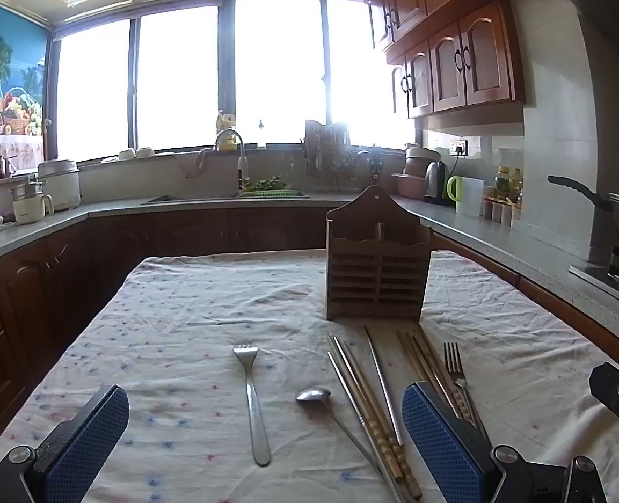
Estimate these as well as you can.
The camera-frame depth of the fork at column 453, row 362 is 14.0 in.
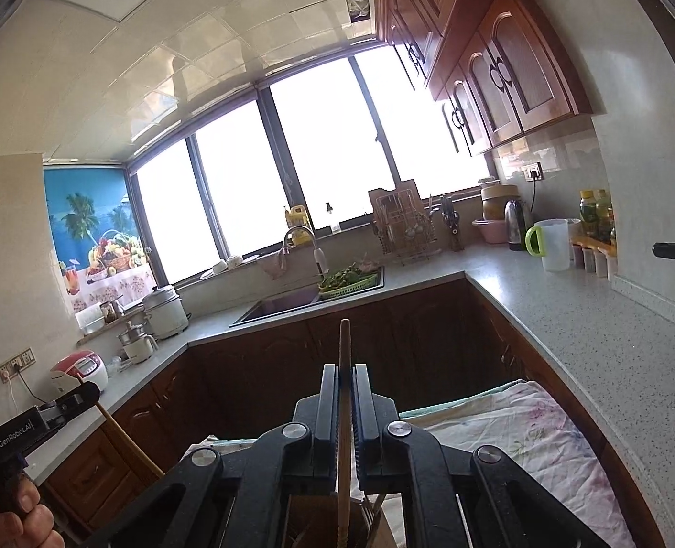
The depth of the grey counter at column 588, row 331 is 17.3 in.
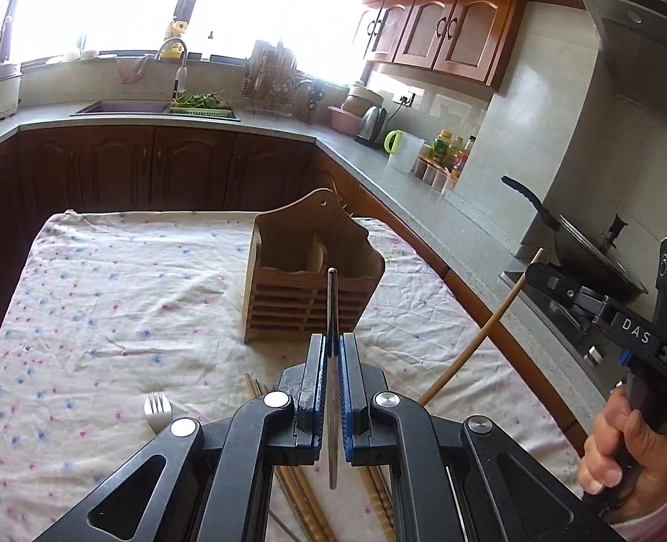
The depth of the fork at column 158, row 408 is 9.4 in.
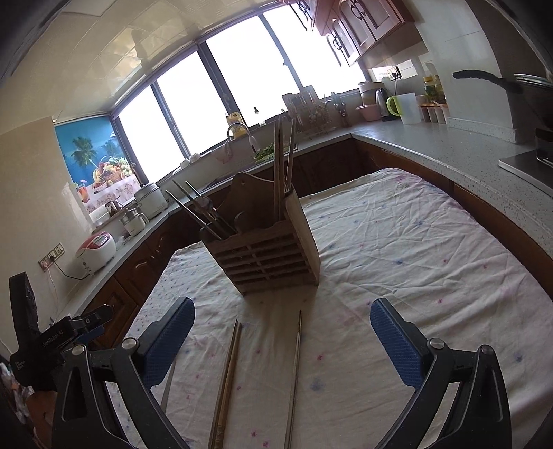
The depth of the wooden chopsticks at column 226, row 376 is 8.9 in.
